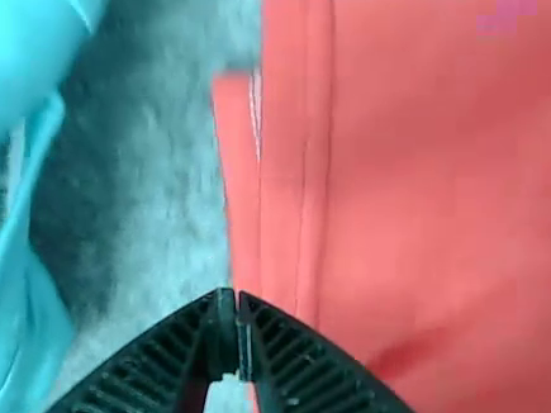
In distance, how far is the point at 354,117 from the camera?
165 mm

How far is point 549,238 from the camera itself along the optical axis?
6.92 inches

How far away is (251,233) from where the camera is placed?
0.175m

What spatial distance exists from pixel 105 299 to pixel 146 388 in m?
0.092

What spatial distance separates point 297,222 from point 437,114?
0.051m

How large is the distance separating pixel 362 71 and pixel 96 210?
0.089 m

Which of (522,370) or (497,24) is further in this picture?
(522,370)

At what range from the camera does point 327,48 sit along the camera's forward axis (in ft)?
0.524

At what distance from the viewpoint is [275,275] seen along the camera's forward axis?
177mm

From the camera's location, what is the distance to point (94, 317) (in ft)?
0.600

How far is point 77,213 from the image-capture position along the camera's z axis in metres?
0.174

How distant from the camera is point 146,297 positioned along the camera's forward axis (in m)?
0.181

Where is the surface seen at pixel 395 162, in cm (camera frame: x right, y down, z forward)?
(3.5, -1.3, 17.0)

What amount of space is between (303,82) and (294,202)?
1.37 inches

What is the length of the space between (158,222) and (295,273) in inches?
1.76

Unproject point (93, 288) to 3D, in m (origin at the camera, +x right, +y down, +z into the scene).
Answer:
(-0.058, 0.026, 0.180)

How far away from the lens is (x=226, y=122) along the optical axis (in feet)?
0.548

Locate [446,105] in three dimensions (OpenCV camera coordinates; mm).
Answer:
(48, -28, 165)
